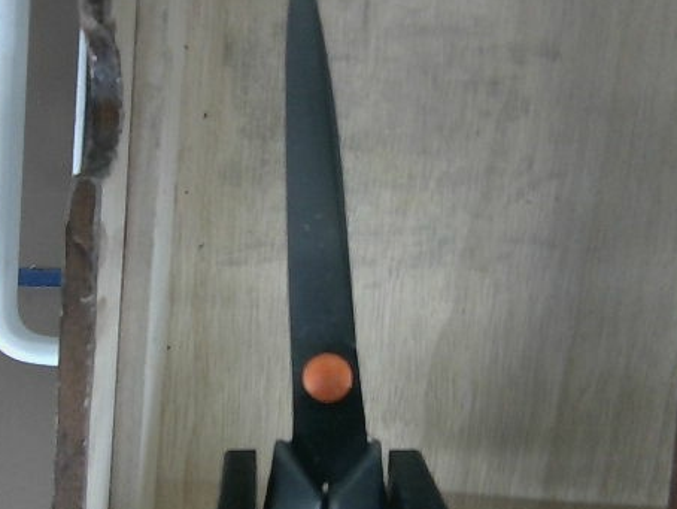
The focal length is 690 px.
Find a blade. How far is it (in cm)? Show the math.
Location: (328, 427)
Edges: (288, 224), (344, 222)
Apparent size = √((344 − 288)² + (224 − 222)²) = 56 px
Physical size ≈ 1.2 cm
Depth = focal length × physical size / apparent size = 690 × 1.2 / 56 = 14.8 cm
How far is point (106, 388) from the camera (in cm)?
20.2
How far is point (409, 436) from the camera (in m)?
0.254
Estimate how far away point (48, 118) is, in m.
0.359
